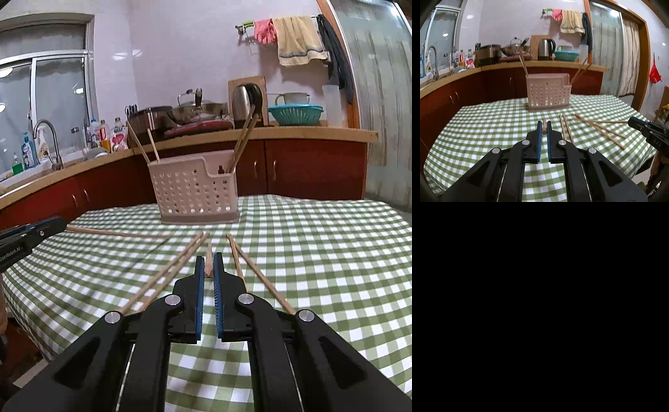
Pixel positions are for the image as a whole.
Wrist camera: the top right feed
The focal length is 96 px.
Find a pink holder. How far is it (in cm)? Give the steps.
Position in the image: (548, 91)
Edge pixels: (527, 93), (570, 90)
Span in pixels = sqrt((570 - 527)**2 + (93 - 90)**2) = 43 px
Real span ~ 17.8 cm
Depth = focal length * real span / span in pixels = 96 * 17.8 / 43 = 39.7 cm
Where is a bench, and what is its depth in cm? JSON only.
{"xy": [482, 124], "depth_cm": 29.9}
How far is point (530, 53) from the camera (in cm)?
111.7
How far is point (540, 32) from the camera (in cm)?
103.2
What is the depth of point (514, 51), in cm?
82.6
